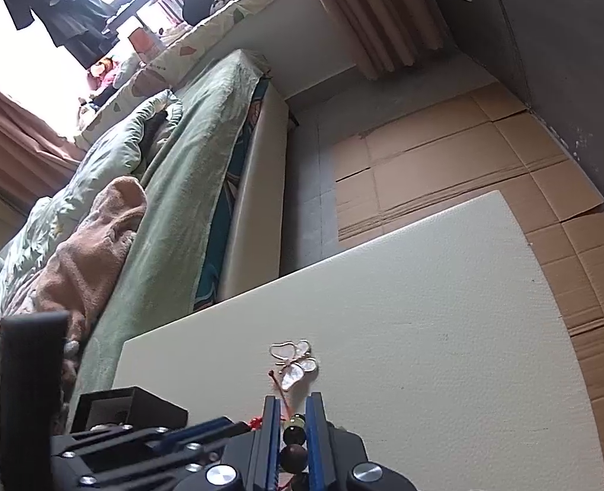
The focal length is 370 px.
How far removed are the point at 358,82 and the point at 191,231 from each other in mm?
1294

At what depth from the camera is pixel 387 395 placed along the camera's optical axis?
20.1 centimetres

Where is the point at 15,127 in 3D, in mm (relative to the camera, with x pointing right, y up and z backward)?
(-1611, 779, -1545)

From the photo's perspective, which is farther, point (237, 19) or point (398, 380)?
point (237, 19)

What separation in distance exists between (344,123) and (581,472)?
1440mm

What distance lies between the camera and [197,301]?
1.970 feet

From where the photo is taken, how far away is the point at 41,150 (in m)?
1.65

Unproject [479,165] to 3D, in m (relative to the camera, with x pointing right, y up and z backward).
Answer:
(0.476, 0.233, -0.894)

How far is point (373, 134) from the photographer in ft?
4.13

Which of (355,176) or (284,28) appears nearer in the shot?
(355,176)

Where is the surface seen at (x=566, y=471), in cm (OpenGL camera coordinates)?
(13.0, -9.9, -11.4)

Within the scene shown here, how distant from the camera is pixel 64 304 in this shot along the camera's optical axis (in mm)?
516

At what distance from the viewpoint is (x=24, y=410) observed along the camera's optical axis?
9.0 cm

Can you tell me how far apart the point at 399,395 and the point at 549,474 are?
4.01 inches

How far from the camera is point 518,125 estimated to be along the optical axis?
35.61 inches

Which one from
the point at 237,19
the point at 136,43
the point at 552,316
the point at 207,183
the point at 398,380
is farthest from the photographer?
the point at 136,43

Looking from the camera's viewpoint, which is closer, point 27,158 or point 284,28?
point 284,28

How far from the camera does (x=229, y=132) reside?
94.6 cm

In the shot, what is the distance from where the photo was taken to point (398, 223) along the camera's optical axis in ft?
3.03

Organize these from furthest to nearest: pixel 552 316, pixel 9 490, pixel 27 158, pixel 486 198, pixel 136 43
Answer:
pixel 27 158 > pixel 136 43 > pixel 486 198 > pixel 552 316 > pixel 9 490

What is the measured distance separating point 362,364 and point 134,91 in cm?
186.2

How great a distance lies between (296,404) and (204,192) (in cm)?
59.0

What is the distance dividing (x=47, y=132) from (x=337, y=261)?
2143 millimetres
